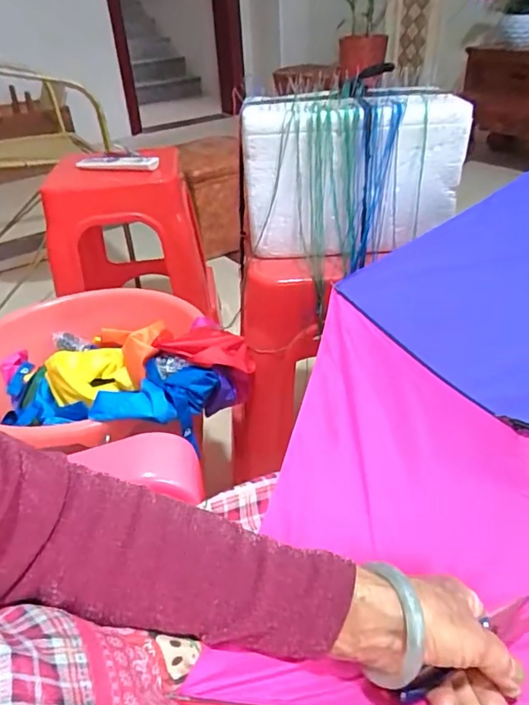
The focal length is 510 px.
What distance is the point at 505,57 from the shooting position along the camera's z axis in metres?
1.74

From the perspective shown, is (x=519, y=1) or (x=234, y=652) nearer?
(x=234, y=652)

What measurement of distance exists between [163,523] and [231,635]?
7.8 centimetres

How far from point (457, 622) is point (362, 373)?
21.2cm

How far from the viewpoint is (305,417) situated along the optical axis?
1.434 ft

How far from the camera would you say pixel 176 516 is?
0.32m

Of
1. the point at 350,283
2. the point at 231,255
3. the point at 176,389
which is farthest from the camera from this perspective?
the point at 231,255

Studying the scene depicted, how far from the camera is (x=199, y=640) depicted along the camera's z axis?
0.32 meters

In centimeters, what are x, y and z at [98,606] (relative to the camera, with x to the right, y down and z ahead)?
(-9.6, 14.8, 29.9)

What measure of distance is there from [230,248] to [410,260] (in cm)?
122.1

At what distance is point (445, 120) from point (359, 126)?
99 mm

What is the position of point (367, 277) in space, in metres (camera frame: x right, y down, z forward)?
(0.105, -0.076, 0.523)

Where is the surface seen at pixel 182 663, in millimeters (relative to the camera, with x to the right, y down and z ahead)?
(-48, 184, 305)

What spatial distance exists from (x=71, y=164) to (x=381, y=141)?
971 millimetres

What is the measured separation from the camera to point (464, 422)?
0.47 meters

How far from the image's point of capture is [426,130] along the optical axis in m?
0.61

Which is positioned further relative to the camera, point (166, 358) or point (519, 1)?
point (519, 1)

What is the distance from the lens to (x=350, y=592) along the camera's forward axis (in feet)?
1.02

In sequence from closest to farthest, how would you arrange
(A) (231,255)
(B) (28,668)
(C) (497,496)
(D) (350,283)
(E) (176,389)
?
(B) (28,668)
(C) (497,496)
(D) (350,283)
(E) (176,389)
(A) (231,255)

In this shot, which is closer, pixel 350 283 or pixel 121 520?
pixel 121 520

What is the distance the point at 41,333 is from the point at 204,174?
2.831 feet

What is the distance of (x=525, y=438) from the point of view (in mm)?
469

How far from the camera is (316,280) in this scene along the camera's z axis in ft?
2.17
